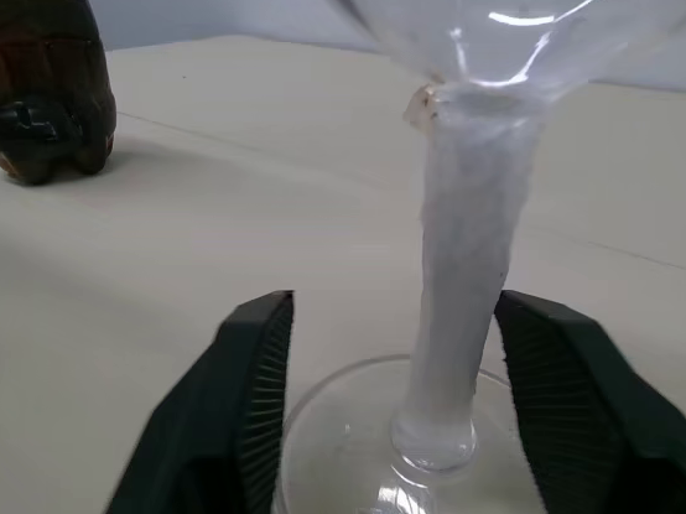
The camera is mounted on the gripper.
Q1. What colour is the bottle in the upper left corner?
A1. Dark brown

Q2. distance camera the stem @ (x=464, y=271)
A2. ~3.1 inches

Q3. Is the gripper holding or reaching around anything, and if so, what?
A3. Around a clear glass's wrapped stem

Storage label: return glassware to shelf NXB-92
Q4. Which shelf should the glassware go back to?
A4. Shelf NXB-92

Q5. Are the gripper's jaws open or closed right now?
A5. The gripper's jaws are open.

